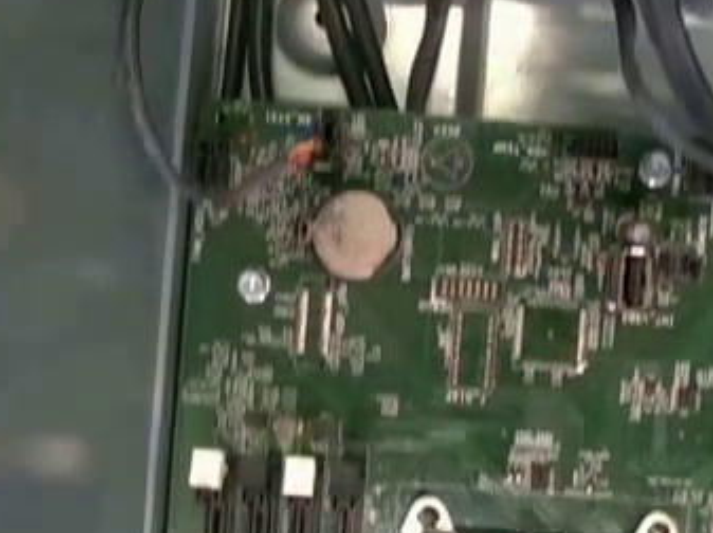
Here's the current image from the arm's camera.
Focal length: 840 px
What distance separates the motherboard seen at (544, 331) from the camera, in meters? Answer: 0.200 meters
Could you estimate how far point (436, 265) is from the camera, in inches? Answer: 8.0 inches
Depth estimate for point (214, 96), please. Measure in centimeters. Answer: 21.7 centimeters
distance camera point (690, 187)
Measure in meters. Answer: 0.194 meters
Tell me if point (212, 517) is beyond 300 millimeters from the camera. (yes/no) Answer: no
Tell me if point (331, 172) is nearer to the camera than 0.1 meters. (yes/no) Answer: no
